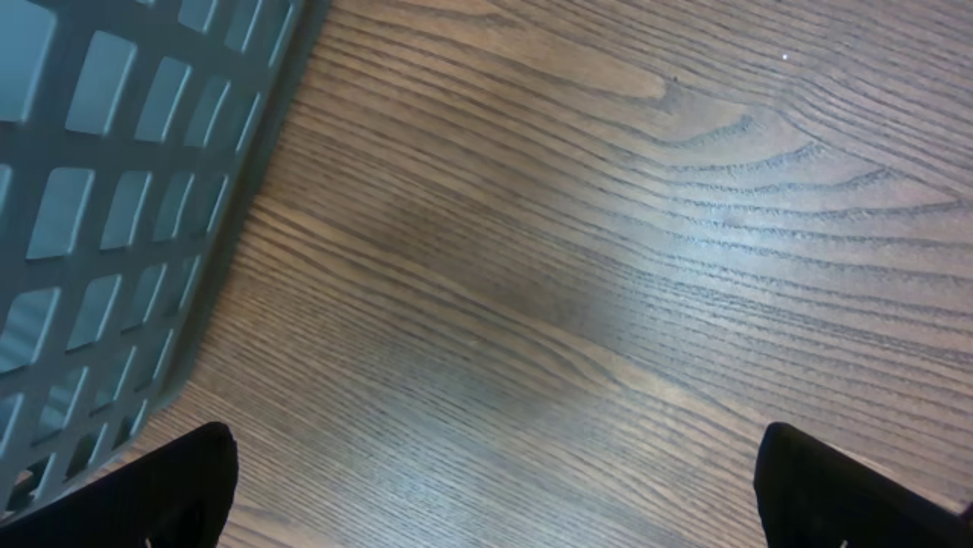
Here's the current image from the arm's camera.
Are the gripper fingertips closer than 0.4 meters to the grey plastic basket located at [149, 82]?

yep

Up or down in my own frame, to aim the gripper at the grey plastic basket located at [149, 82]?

up

